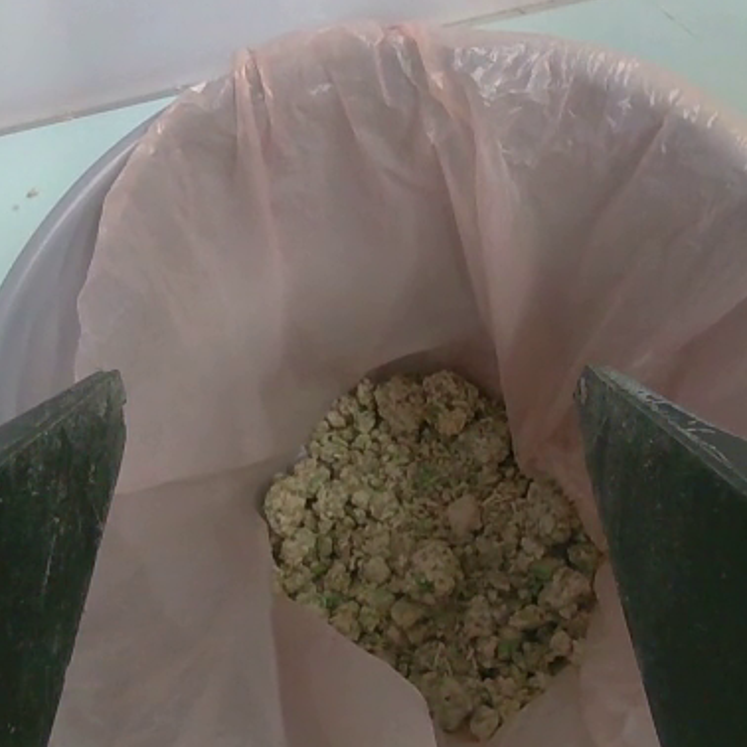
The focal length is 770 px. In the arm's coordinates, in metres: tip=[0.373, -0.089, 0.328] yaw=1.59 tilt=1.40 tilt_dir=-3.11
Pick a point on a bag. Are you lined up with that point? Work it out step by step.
Bag: pixel (510, 212)
Going straight down, the gripper lands at: (388, 572)
Gap right in the picture ≈ 0.041 m
Gap up in the picture ≈ 0.069 m
Picture right, in the arm's axes = (cos(yaw), sin(yaw)) = (cos(1.59), sin(1.59)) = (-0.019, 1.000)
Picture up, in the arm's axes = (-sin(yaw), cos(yaw)) = (-1.000, -0.019)
Move = gap right * picture right + gap up * picture up = 0.041 * (-0.019, 1.000) + 0.069 * (-1.000, -0.019) = (-0.070, 0.040) m
Target = tip + move = (0.373, -0.089) + (-0.070, 0.040) = (0.303, -0.049) m
Distance to move = sqrt((-0.070)^2 + 0.040^2) = 0.081 m
Lined up (within 0.02 m)? 0.081 >= 0.02, so no
